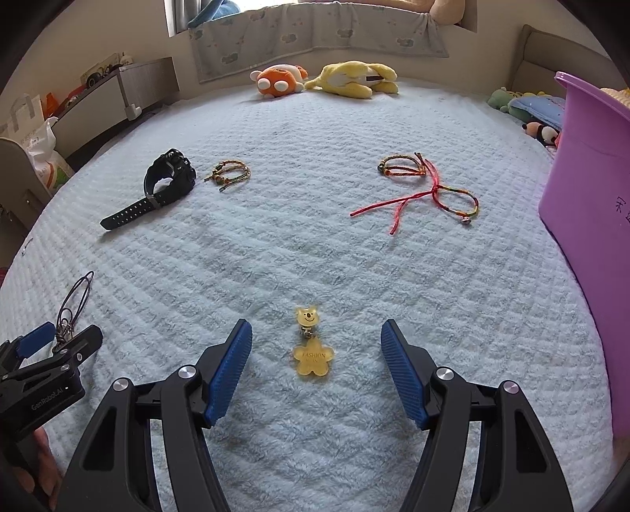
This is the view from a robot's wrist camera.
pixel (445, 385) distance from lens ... 2.7 inches.
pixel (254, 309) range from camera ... 5.5 inches.
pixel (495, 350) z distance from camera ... 4.4 inches.
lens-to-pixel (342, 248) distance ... 6.6 inches.
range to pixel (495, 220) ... 7.4 inches.
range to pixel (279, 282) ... 6.0 inches.
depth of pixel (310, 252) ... 6.6 inches.
